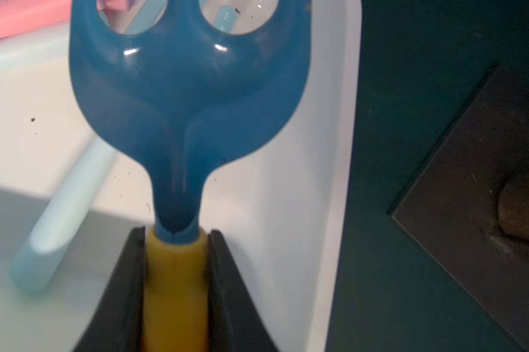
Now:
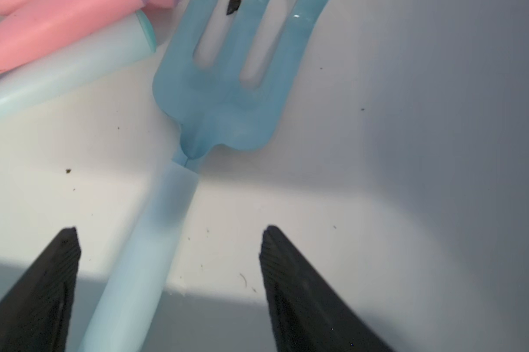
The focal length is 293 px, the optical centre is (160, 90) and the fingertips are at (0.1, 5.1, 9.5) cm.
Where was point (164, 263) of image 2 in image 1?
[94, 189]
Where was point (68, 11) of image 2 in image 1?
[45, 2]
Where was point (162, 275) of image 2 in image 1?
[90, 199]
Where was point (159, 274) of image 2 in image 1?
[89, 196]
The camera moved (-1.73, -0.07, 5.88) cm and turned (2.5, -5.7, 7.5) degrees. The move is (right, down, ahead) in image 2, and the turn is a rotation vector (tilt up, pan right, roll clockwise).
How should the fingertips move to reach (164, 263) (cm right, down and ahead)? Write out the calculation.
Match in image 1: (94, 189)
Lens distortion: small
Corrected for the turn = (94, 189) rotated by (-2.5, 5.7, -7.5) degrees = (137, 208)
Shift in y = 208 - 263 = -55 px
Pixels from centre = 208 - 90 = 118 px
Depth = (focal length * move down - pixels from centre * move ahead) / shift = (293 * (-0.07) - 118 * 5.88) / (-55) = (-20.51 - 693.84) / (-55) = -714.35 / (-55) = 13.0 cm
Right of the camera ~ 0.2 cm
Down from the camera ~ 7.2 cm
Offset = (right, down, depth) - fingertips = (0.2, 7.2, 13.0) - (0.1, 5.1, 9.5) = (0.1, 2.1, 3.5) cm
Would the fingertips close on that exact spot? no
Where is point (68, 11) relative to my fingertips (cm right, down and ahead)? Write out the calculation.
Match in image 1: (45, 2)
Lens distortion: small, but non-square pixels can throw off triangulation
Depth by eye ~ 12.8 cm
Right of the camera ~ -4.1 cm
Down from the camera ~ -3.2 cm
Offset = (right, down, depth) - fingertips = (-4.1, -3.2, 12.8) - (0.1, 5.1, 9.5) = (-4.2, -8.3, 3.3) cm
Would the fingertips close on that exact spot? no
